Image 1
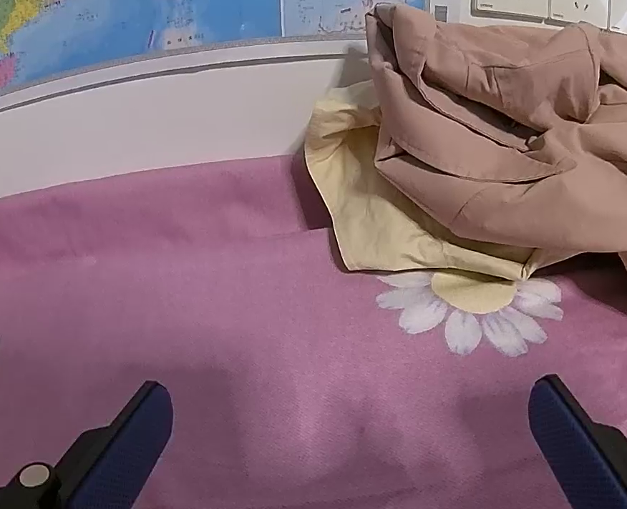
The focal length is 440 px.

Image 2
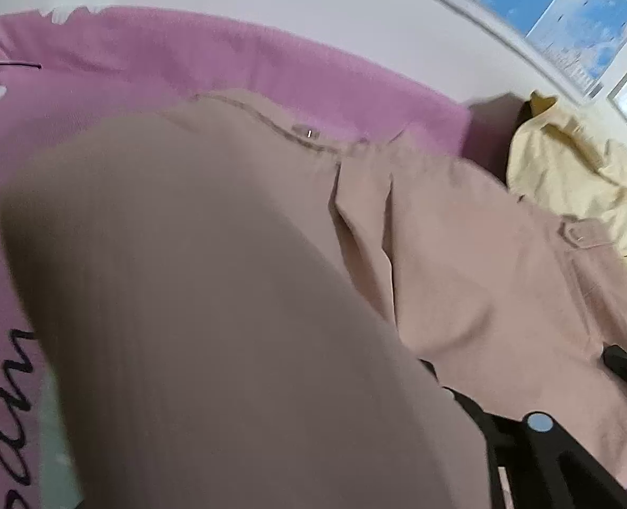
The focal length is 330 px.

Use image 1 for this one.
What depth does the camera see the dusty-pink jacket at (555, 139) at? In camera coordinates, the dusty-pink jacket at (555, 139) has a depth of 10.7 inches.
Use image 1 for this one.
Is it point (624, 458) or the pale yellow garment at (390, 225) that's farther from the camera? When point (624, 458) and the pale yellow garment at (390, 225) are compared by camera distance, the farther is the pale yellow garment at (390, 225).
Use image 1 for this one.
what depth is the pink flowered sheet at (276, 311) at The camera sees the pink flowered sheet at (276, 311) at a depth of 12.3 inches.
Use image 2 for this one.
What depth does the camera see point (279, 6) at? From the lens, point (279, 6) is about 9.2 inches away.
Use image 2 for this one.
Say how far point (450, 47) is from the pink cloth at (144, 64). A string stretched from point (450, 47) to the pink cloth at (144, 64) would measure 12.0 inches.
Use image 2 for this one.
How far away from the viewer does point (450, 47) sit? The camera is separated from point (450, 47) by 10.3 inches.
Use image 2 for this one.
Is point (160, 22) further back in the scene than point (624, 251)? Nope
